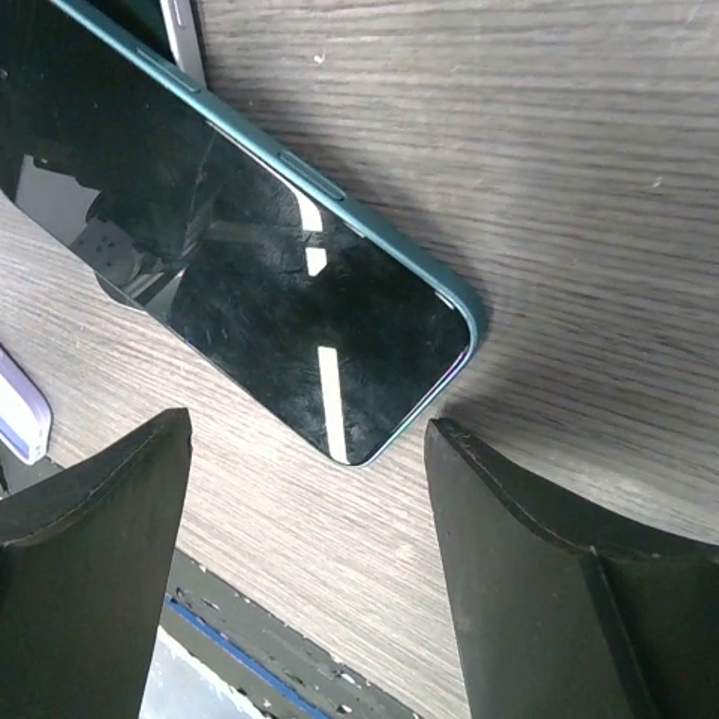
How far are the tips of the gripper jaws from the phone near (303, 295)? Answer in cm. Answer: 3.4
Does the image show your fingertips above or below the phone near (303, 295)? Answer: below
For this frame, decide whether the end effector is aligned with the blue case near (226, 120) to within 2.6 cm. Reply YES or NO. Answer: NO
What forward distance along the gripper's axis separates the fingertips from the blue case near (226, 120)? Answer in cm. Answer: 3.9
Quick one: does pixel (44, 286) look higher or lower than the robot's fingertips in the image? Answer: higher
